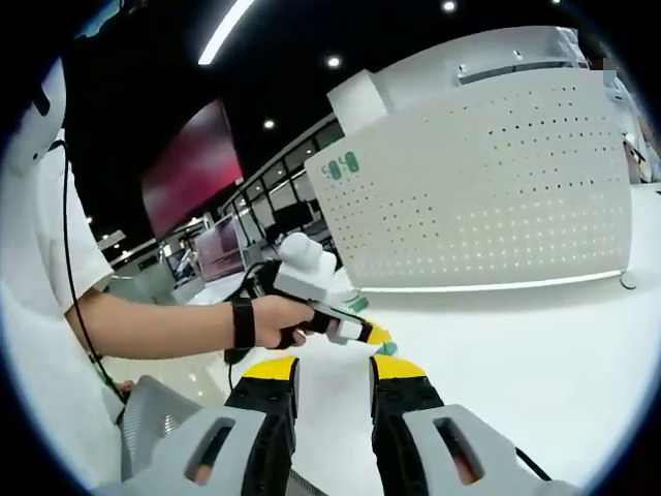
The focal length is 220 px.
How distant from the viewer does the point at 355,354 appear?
1.147 ft

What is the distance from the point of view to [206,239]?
84.4 centimetres

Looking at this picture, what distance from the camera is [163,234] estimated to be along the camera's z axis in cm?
73.5

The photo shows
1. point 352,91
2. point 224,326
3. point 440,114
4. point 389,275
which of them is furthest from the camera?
point 352,91

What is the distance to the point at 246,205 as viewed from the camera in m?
5.142

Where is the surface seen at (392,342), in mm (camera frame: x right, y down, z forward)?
(91, 135, 310)

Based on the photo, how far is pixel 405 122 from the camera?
12.74 inches

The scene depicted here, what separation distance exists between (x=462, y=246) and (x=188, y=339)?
0.449 meters

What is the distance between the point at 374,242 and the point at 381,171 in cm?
16.3

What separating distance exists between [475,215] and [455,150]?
0.384 ft

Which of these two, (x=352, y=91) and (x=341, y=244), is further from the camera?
(x=352, y=91)

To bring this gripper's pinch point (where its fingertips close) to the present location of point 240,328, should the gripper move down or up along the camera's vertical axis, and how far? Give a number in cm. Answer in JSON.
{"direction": "down", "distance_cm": 2.5}

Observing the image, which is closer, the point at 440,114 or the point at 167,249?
the point at 440,114

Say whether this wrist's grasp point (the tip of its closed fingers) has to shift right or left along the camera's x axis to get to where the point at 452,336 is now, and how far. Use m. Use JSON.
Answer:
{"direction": "right", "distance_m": 0.175}

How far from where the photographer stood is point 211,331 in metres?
0.202

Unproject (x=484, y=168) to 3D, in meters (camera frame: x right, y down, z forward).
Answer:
(0.245, -0.141, 0.273)

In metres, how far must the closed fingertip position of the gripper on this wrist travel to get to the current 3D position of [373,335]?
0.165

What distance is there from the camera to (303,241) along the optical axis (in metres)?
0.254

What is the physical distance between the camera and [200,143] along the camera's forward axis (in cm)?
58.4

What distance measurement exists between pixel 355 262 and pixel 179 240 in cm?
547.8

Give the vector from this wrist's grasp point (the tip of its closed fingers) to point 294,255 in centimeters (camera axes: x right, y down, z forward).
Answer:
(-5.7, -5.5, 12.6)

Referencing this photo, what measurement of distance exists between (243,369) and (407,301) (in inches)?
15.40

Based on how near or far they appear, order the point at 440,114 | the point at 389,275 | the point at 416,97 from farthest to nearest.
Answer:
the point at 416,97 → the point at 389,275 → the point at 440,114

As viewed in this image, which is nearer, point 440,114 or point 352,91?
point 440,114

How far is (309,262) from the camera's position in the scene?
257 mm

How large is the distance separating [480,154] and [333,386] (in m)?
0.438

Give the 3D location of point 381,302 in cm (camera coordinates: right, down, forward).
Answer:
(10.9, 10.8, 48.6)
